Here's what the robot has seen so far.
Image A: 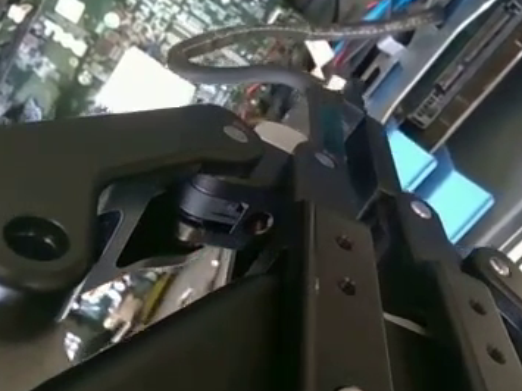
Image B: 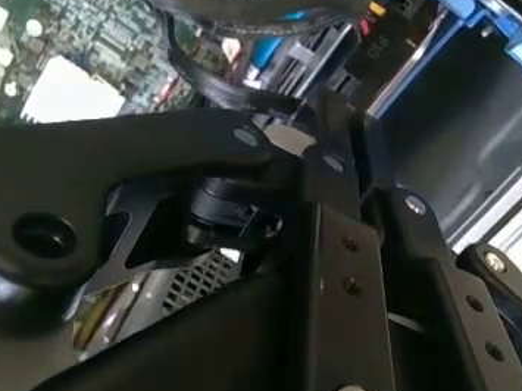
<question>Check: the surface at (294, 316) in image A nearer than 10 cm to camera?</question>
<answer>yes</answer>
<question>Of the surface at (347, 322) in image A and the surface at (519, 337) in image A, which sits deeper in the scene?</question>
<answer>surface at (519, 337) in image A</answer>
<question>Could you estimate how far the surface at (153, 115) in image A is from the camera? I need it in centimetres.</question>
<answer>10.4</answer>
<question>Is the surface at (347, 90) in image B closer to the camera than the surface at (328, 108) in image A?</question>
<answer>no</answer>
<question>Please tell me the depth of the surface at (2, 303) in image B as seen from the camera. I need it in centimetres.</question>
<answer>7.1</answer>
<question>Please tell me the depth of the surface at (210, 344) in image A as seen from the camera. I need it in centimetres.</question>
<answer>7.6</answer>
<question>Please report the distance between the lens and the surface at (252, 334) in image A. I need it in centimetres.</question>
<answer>8.0</answer>
